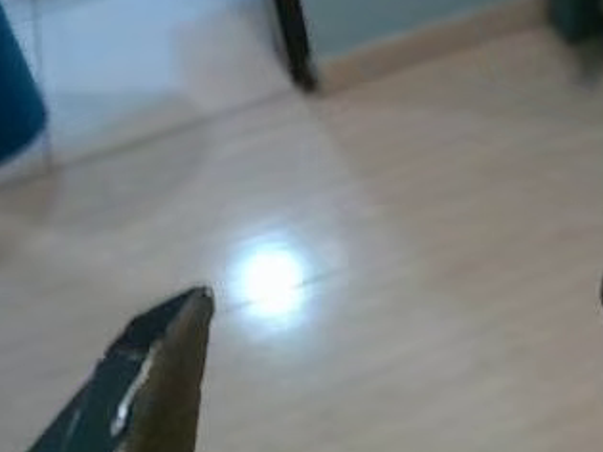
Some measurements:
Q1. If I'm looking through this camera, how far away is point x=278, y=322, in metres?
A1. The depth is 1.035 metres.

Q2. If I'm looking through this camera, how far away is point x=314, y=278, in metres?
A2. The depth is 1.068 metres.

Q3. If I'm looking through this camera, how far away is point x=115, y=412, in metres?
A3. The depth is 0.085 metres.

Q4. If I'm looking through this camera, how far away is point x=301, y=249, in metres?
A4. The depth is 1.106 metres.

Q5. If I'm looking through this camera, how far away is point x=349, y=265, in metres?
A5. The depth is 1.070 metres.

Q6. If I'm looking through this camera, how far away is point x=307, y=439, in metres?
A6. The depth is 0.922 metres.

